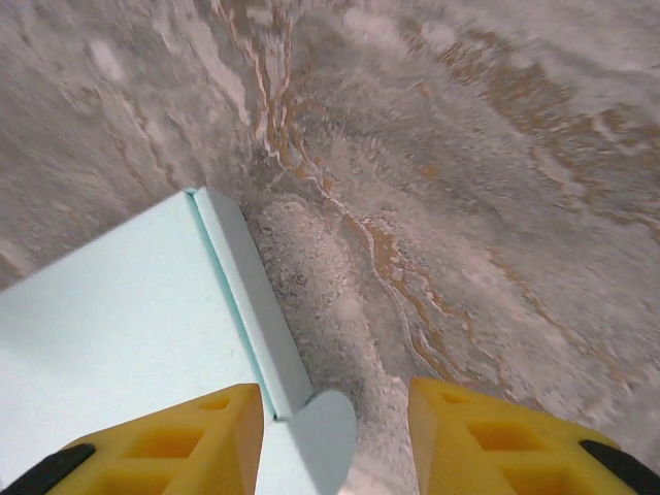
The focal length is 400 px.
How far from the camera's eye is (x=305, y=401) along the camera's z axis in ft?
0.566

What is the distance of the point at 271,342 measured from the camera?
0.545ft

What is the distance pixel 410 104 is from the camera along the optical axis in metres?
0.191

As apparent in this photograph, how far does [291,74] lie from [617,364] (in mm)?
199

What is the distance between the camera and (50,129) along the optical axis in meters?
0.242

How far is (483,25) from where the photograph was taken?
18.4 cm

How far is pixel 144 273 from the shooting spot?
171 mm

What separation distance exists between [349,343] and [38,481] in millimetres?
145

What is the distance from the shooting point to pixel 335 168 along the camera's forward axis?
0.198 meters

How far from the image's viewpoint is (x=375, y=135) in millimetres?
194

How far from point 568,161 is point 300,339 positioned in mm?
146

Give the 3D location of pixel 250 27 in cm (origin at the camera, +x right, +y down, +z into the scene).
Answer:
(-4.3, -11.8, 21.3)

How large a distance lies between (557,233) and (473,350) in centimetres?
6.2

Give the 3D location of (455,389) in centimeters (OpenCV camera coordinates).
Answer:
(2.6, 3.0, 8.5)

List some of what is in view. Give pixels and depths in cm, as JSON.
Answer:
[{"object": "box", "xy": [114, 330], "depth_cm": 17.3}]

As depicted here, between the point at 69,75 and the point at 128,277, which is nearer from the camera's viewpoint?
the point at 128,277

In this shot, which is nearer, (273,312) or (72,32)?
(273,312)

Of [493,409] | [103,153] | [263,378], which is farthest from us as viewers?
[103,153]
